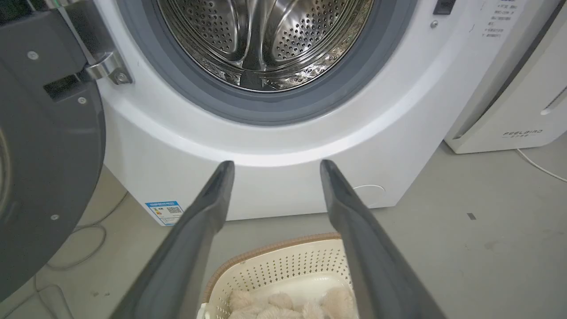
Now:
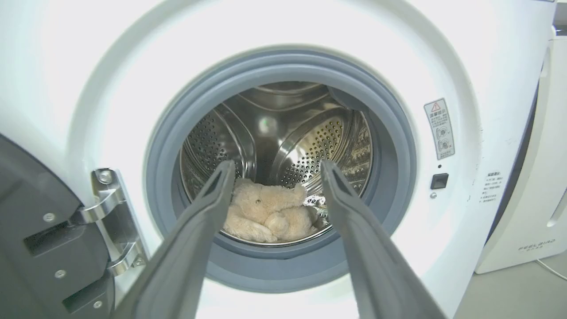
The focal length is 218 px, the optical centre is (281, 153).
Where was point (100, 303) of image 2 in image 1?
[84, 99]
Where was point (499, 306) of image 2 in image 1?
[466, 179]
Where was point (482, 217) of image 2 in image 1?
[479, 57]
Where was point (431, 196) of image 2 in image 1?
[432, 24]
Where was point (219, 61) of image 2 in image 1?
out of view
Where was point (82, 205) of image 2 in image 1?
out of view
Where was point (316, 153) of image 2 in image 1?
[318, 14]
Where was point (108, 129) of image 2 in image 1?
out of view
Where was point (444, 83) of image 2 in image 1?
out of view
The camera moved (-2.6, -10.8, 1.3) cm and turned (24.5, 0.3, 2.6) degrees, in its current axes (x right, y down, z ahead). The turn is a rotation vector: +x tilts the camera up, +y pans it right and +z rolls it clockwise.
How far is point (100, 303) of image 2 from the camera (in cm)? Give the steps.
Match in image 1: (84, 99)
Lens distortion: too large to triangulate
Depth ≈ 22.5 cm
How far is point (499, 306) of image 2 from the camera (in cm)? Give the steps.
Match in image 1: (466, 179)
Lens distortion: too large to triangulate
Depth ≈ 57.6 cm
